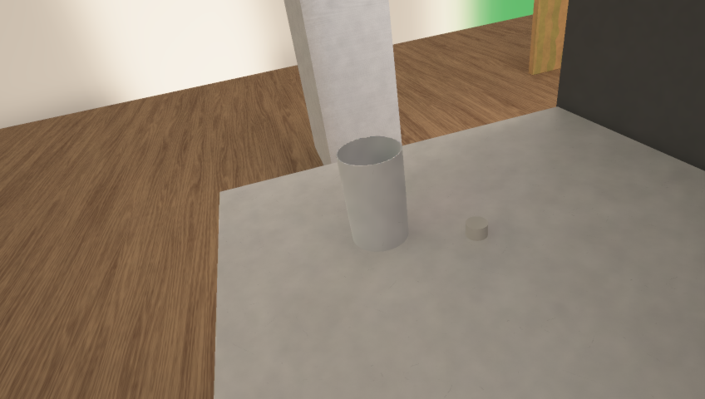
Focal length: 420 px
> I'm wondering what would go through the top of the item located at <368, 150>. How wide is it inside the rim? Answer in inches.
3.4 inches
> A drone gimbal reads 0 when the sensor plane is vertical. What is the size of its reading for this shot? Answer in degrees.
32°
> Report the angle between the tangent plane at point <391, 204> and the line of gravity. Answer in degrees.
1°
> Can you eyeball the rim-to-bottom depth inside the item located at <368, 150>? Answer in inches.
5.3 inches
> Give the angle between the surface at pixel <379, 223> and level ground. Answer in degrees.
89°
